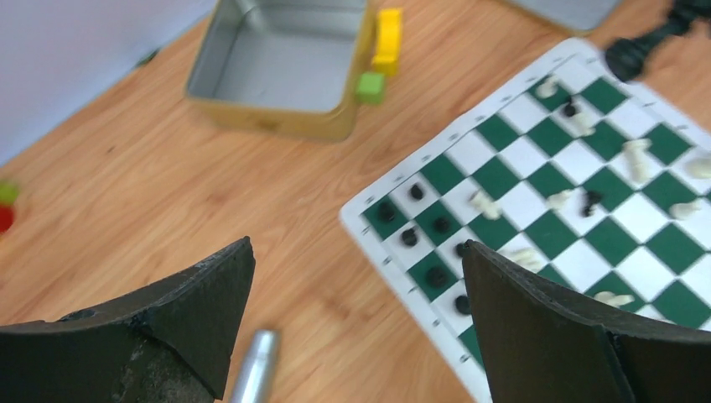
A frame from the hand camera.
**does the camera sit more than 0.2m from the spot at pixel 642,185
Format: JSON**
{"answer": true}

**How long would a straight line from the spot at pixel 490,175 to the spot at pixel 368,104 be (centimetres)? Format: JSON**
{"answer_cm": 15.6}

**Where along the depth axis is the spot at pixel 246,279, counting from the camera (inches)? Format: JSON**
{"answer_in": 5.4}

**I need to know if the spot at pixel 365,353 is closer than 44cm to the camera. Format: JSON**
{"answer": true}

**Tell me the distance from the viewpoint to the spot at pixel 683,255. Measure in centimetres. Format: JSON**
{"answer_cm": 31.8}

